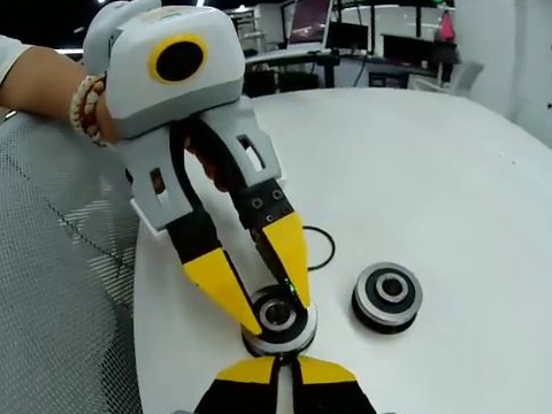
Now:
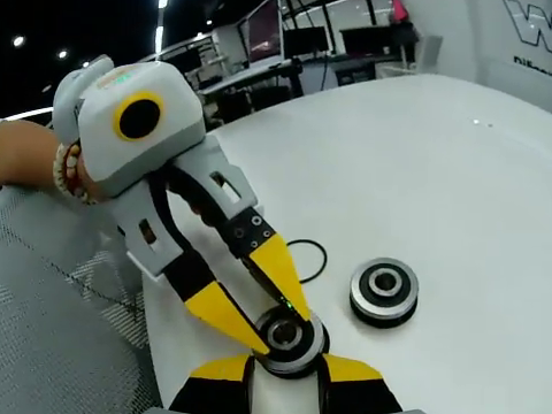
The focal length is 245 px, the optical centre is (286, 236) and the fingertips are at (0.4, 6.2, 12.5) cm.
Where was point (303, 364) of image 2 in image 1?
[290, 349]
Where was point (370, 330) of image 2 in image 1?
[366, 332]
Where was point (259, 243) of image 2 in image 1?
[275, 218]
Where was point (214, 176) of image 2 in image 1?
[241, 139]
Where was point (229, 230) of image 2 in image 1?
[246, 198]
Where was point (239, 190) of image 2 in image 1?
[265, 159]
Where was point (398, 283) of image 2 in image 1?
[404, 291]
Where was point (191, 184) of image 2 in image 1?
[215, 142]
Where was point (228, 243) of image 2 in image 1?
[240, 212]
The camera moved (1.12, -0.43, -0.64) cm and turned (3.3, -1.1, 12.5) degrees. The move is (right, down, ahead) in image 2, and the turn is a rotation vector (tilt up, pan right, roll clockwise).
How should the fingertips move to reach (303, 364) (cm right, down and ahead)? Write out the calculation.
Same point in image 1: (290, 349)
Lens distortion: too large to triangulate
Estimated depth ~ 11.5 cm
Right of the camera ~ 0.9 cm
Down from the camera ~ 6.6 cm
Offset = (right, down, depth) - fingertips = (0.9, 6.6, 11.5) - (0.4, 6.2, 12.5) = (0.5, 0.4, -1.0) cm
Would closing now pinch that exact spot? yes
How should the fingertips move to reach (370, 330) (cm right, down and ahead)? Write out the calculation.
Same point in image 1: (366, 332)
Lens distortion: significant, but it mostly cancels in the depth
With the camera's turn undone = (366, 332) rotated by (-3.3, 1.1, -12.5) degrees = (394, 328)
Disparity in x = 394 - 370 = 24 px
Pixels from centre = 394 - 286 = 108 px
Depth = (focal length * move right - pixels from centre * move ahead) / disparity = (245 * 1.12 - 108 * (-0.64)) / 24 = (274.4 - (-69.12)) / 24 = 343.52 / 24 = 14.3 cm
Right of the camera ~ 5.4 cm
Down from the camera ~ 6.1 cm
Offset = (right, down, depth) - fingertips = (5.4, 6.1, 14.3) - (0.4, 6.2, 12.5) = (5.0, -0.1, 1.8) cm
Would closing now pinch that exact spot? no
